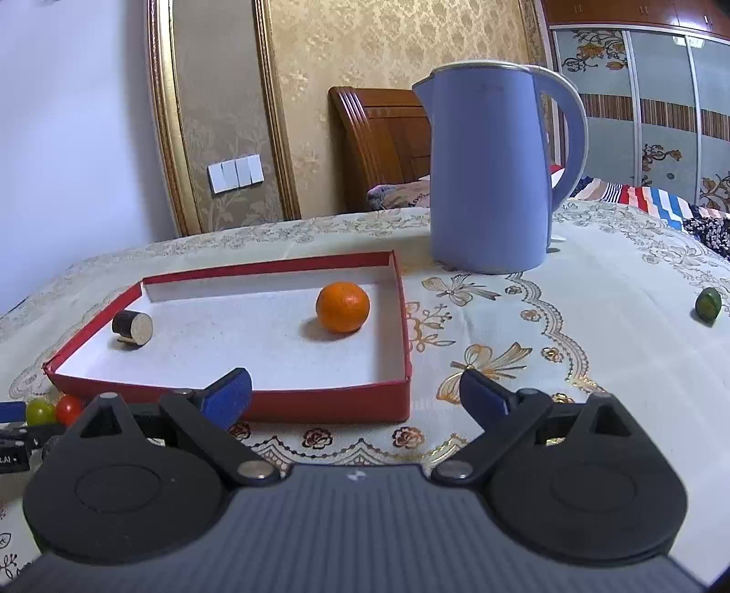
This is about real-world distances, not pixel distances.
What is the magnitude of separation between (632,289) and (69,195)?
4.189 feet

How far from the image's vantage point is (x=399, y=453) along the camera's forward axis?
6.75 inches

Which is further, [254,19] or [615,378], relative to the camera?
[254,19]

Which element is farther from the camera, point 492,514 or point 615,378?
point 615,378

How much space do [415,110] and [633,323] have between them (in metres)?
1.374

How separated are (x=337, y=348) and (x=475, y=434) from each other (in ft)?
0.420

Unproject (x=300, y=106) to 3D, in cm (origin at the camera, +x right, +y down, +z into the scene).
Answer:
(-19.6, -65.7, 109.6)

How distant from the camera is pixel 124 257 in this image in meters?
0.652

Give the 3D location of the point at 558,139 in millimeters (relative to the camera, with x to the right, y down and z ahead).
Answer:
(1920, -1407, 2560)

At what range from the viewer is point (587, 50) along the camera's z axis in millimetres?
2116

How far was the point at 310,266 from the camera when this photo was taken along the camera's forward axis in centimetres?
35.5

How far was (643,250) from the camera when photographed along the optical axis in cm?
35.3

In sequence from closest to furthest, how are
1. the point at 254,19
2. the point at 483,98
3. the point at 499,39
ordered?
the point at 483,98 < the point at 254,19 < the point at 499,39

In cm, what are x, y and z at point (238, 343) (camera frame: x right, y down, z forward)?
(-10.3, 4.9, 28.6)

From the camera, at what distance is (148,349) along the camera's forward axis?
293 millimetres

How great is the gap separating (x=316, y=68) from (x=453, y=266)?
3.617 ft

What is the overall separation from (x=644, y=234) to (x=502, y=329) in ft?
1.325

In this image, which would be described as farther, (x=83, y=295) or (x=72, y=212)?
(x=72, y=212)

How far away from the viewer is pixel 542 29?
6.689 ft

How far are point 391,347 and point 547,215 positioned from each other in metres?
0.256

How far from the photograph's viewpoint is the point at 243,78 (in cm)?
89.9

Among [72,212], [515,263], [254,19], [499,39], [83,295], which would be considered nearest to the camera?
[515,263]

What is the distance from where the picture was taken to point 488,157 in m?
0.314
